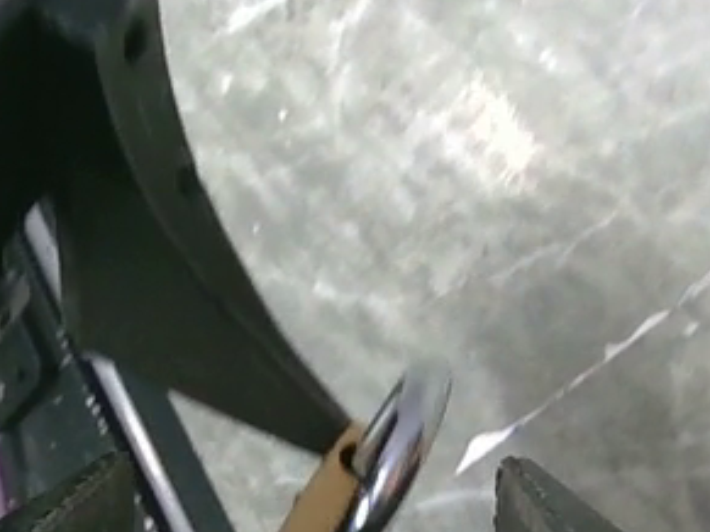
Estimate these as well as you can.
Query: So how far is the spot at pixel (689, 359) from the spot at pixel (240, 452) (mm)?
Result: 182
Query: How far is the spot at pixel (40, 335) from me, looking through this camera (mm)?
Result: 452
Query: The spot at pixel (298, 374) or the spot at pixel (508, 154): which one is nearer the camera?
Result: spot at pixel (298, 374)
Query: is the spot at pixel (455, 54) further away than 130 mm from cam
True or false?
Result: true
Query: Which of the spot at pixel (340, 484) and the spot at pixel (240, 452) is the camera farther from?
Result: spot at pixel (240, 452)
